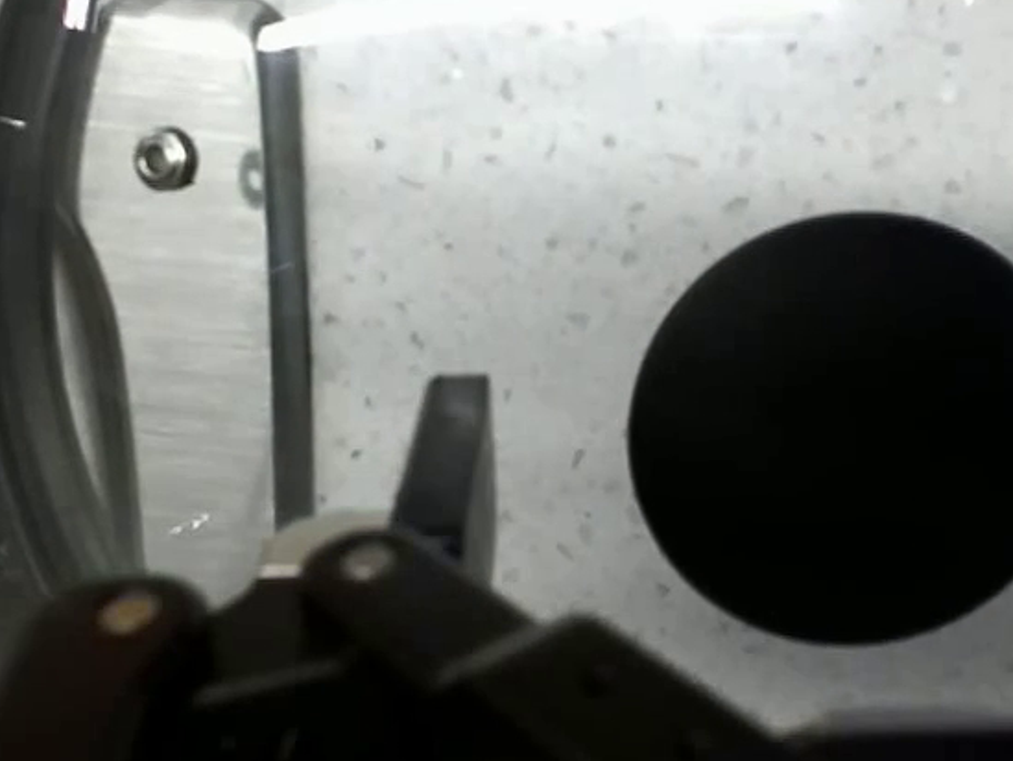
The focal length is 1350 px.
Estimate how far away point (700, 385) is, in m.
0.168
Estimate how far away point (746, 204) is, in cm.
23.4
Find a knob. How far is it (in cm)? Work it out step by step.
Position in the image: (855, 427)
Endpoints: (856, 213), (856, 645)
Size in the image = 645 - 213 = 432 px
True size ≈ 5.6 cm
Depth = focal length × true size / size in the image = 1350 × 5.6 / 432 = 17.5 cm
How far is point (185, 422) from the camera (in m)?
0.245
